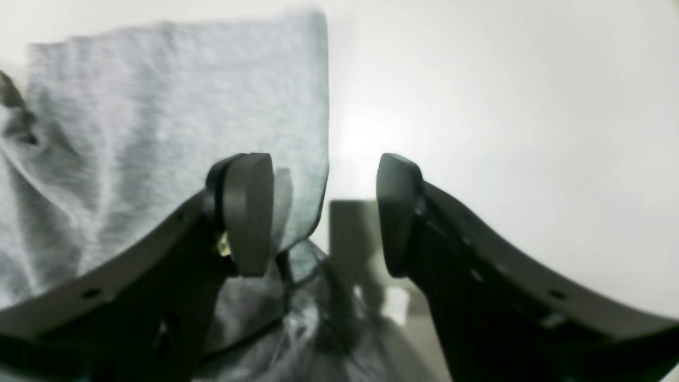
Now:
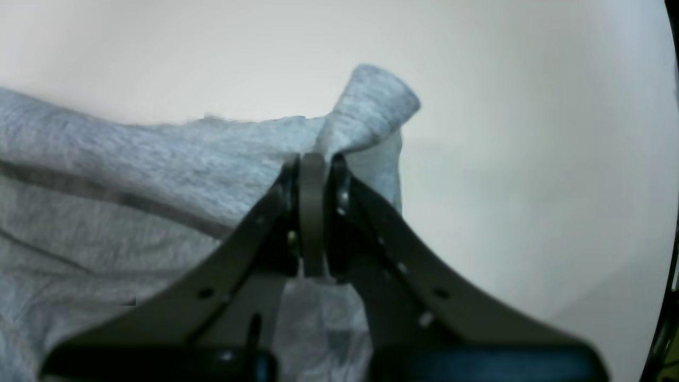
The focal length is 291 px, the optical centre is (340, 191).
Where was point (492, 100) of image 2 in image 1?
[646, 85]
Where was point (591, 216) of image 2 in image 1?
out of view
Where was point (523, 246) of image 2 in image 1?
out of view
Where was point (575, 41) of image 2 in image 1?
out of view
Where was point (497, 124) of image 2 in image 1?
[660, 135]
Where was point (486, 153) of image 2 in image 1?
[634, 199]
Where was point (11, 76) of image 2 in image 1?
out of view
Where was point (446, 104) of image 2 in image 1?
[537, 116]
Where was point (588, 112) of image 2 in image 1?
out of view
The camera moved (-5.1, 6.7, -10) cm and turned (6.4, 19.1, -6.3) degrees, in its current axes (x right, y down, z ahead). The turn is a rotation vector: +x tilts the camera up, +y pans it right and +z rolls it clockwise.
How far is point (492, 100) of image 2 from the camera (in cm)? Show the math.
In image 1: (646, 85)
Lens distortion: too large to triangulate
Depth by eye ≈ 27.2 cm
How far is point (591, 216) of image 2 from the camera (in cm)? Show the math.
In image 1: out of view, so can't triangulate
Depth by eye ≈ 28.5 cm
